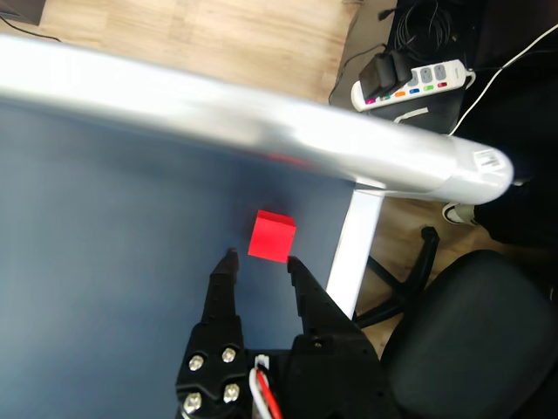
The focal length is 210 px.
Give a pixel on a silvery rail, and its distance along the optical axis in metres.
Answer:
(262, 123), 0.063 metres

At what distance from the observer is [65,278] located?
0.162 metres

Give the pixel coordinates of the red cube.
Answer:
(271, 236)

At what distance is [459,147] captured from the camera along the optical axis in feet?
0.217

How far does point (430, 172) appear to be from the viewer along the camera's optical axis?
0.217ft

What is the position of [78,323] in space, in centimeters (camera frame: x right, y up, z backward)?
(-15.4, -9.0, -16.8)

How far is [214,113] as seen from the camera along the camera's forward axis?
63 mm

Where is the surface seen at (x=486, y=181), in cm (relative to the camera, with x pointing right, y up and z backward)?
(6.8, 0.9, -6.7)

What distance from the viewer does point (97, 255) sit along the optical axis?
16.0cm

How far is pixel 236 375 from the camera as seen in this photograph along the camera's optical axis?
7.1 cm

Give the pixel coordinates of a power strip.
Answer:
(413, 83)

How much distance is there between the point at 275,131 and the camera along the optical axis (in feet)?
0.210

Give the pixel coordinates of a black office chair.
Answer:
[471, 332]

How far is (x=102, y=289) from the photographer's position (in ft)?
0.535
